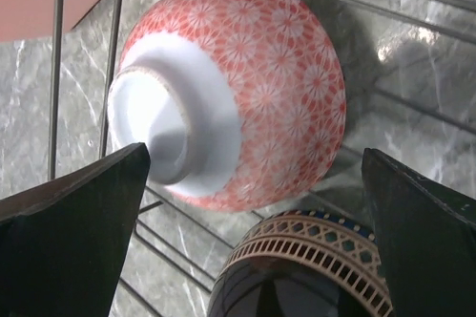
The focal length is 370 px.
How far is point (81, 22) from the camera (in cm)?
28.9
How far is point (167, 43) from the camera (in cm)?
13.6
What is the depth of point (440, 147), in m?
0.17
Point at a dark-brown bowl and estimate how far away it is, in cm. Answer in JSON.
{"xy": [300, 290], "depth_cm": 14.6}
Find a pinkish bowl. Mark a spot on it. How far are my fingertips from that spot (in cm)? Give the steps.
Where the fingertips would meet: pixel (254, 154), depth ≈ 14.9 cm
Pinkish bowl: pixel (253, 79), depth ≈ 13.0 cm
Forward = object depth - fingertip depth = 13.0 - 14.9 = -1.9 cm
Right of the fingertips ≈ 0.0 cm
Down from the fingertips ≈ -2.8 cm
Straight-line distance = √(forward² + right² + down²) = √((-1.9)² + 0.0² + (-2.8)²) = 3.4 cm
